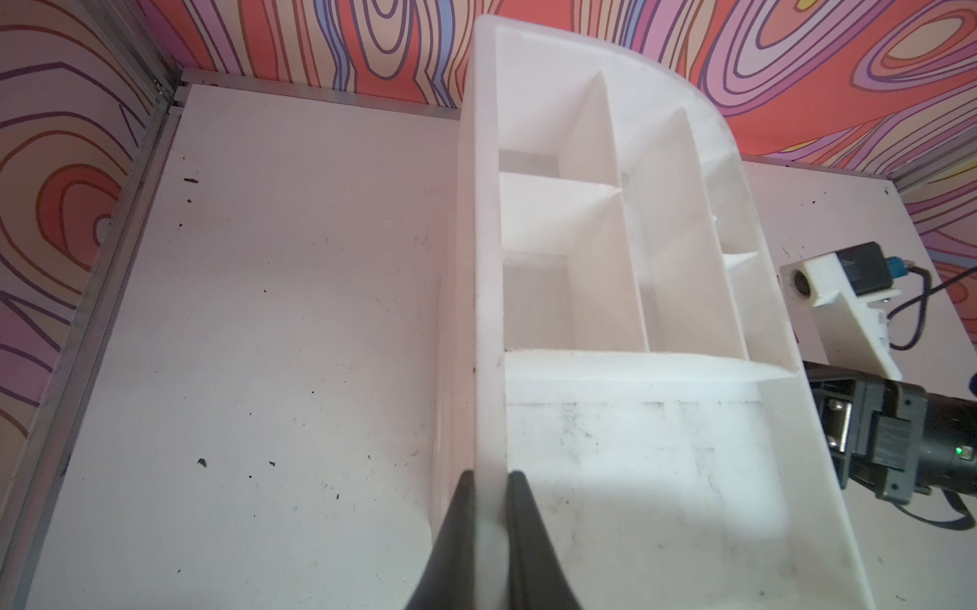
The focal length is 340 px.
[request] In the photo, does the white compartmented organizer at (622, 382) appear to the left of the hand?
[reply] No.
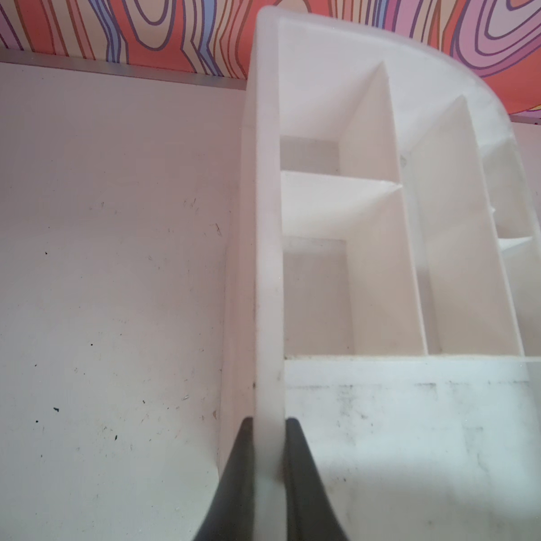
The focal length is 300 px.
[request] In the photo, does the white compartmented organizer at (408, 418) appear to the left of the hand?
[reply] No.
